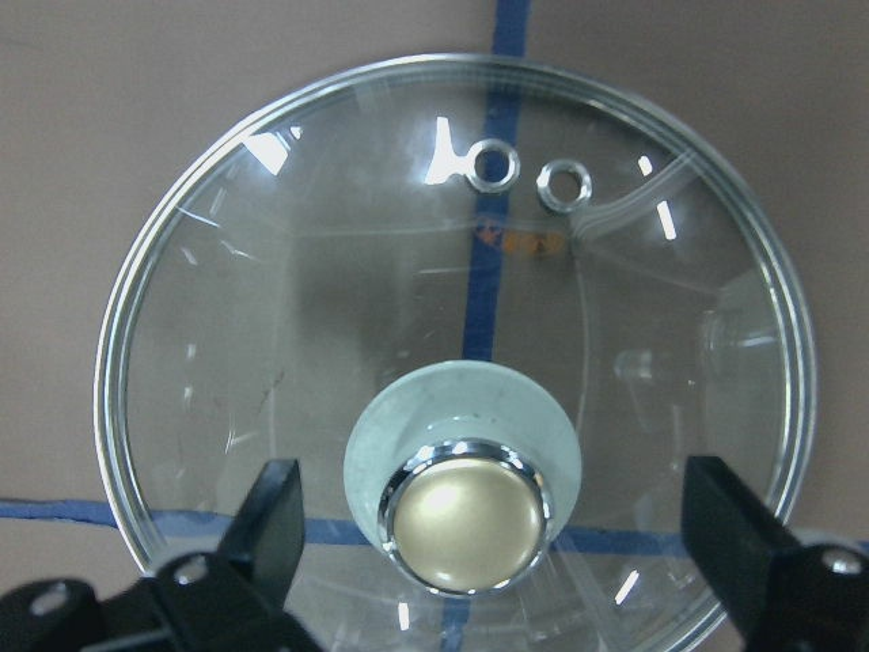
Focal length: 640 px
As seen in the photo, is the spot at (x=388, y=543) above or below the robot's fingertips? below
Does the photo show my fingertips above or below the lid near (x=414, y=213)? below
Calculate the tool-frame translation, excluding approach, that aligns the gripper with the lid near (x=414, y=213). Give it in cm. left: 2.3; up: 6.3
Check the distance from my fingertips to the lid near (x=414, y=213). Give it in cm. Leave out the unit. 9.0
